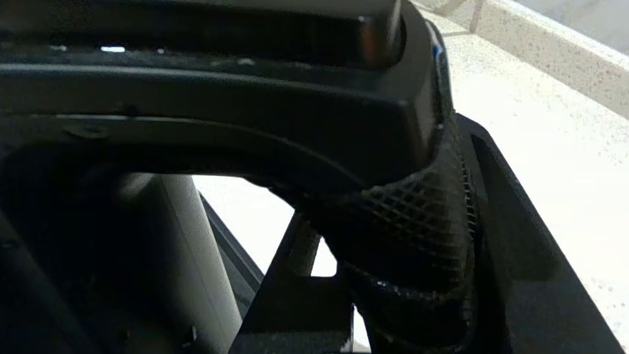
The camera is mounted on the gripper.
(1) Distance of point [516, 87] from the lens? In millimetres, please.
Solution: Around 416 millimetres.
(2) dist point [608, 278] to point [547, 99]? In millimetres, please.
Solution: Looks like 202 millimetres.
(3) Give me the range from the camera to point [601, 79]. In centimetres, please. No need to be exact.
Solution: Estimated at 39 centimetres.
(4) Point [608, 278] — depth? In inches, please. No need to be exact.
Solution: 10 inches, roughly.
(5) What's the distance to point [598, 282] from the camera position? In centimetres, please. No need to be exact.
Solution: It's 26 centimetres away.
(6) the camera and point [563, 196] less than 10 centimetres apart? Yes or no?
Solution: no
